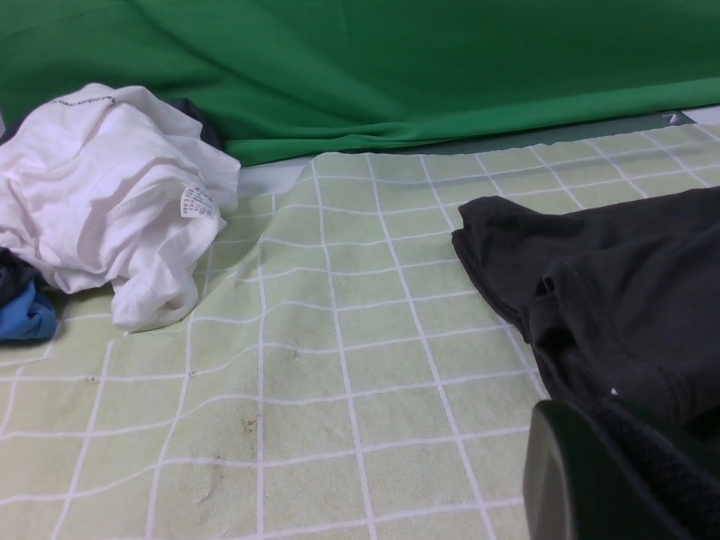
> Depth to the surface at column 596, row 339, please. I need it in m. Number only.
0.320
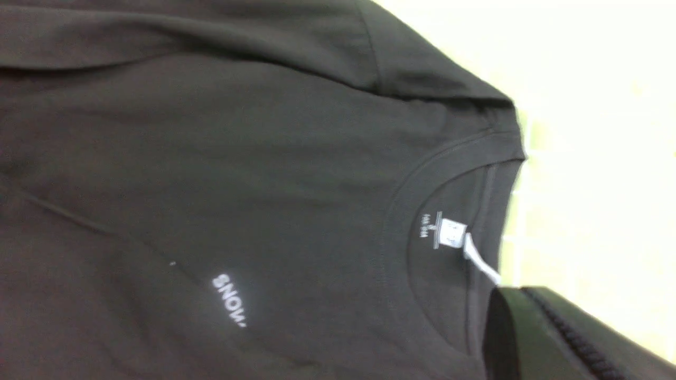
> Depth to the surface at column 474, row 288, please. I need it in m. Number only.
0.351
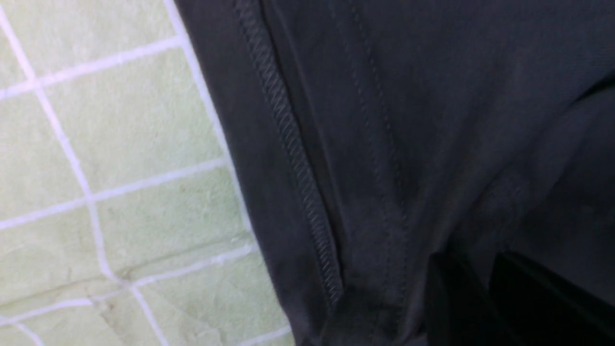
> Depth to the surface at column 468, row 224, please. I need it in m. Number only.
0.149
